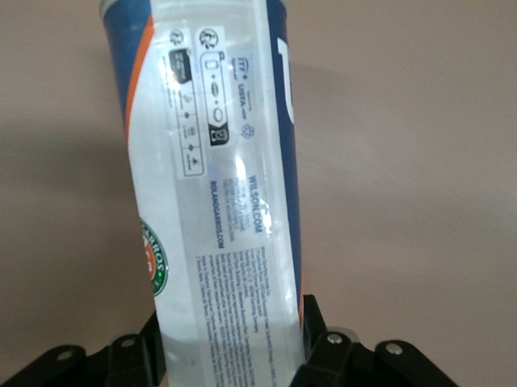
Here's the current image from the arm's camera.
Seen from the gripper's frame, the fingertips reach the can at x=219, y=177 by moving 0.1 inches left, 2.8 inches up and 2.1 inches back.
